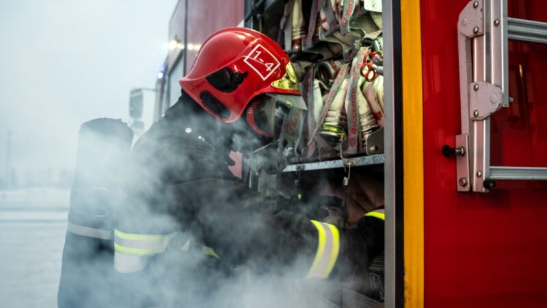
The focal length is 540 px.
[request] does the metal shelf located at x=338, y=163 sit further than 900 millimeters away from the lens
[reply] Yes
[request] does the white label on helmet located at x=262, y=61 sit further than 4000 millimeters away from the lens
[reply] No
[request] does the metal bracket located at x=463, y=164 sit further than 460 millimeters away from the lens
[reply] Yes
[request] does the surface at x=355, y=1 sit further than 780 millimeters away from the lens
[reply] Yes
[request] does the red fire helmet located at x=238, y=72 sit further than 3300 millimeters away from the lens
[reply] No
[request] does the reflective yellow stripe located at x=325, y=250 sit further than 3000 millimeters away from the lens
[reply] No
